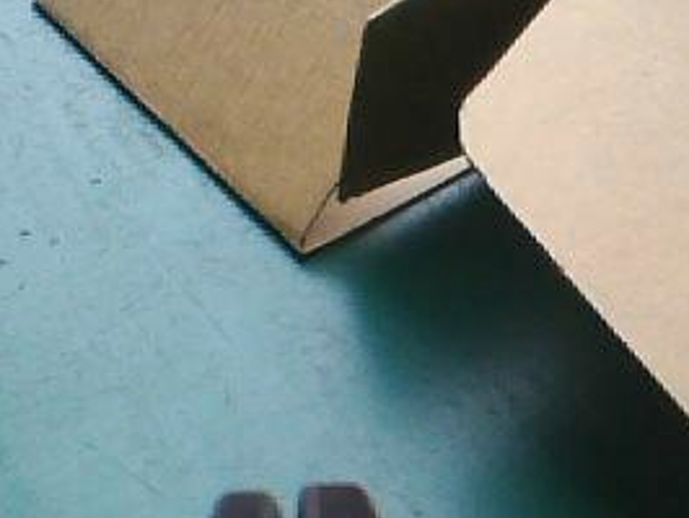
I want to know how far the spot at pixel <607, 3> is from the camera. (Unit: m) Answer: 0.289m.
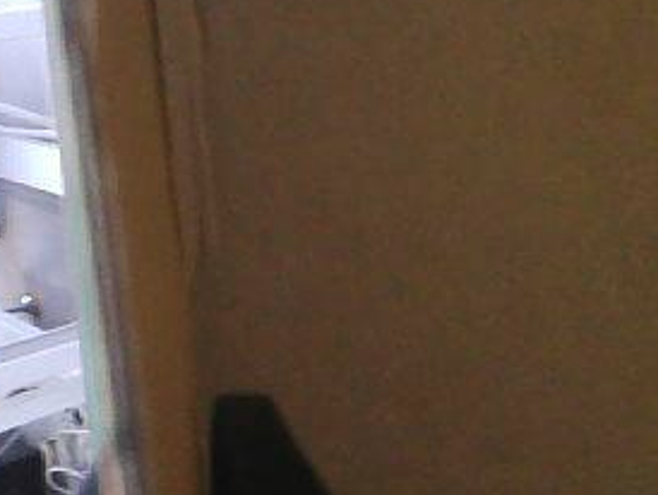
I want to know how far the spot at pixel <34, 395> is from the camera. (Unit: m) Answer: 2.373m.
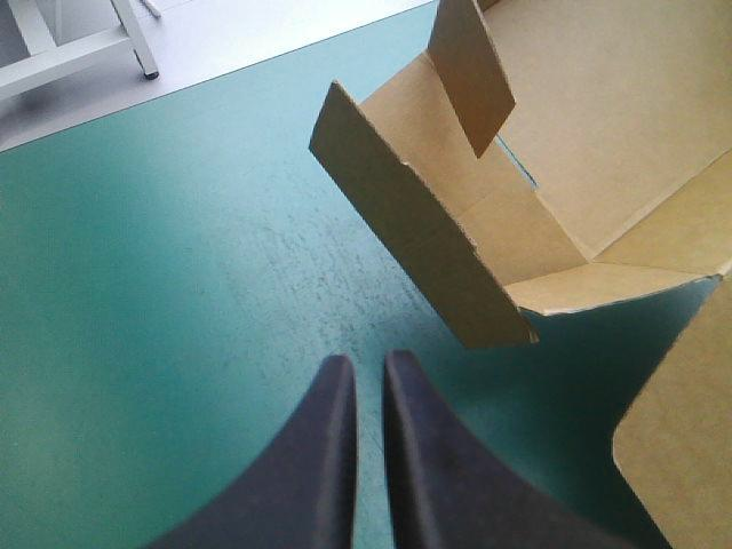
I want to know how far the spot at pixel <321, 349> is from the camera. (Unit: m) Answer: 0.475m.
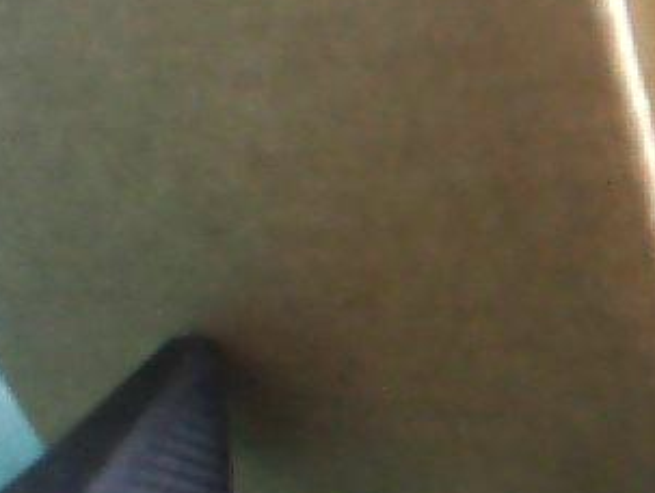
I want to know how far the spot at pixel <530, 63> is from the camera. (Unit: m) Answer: 0.089m.
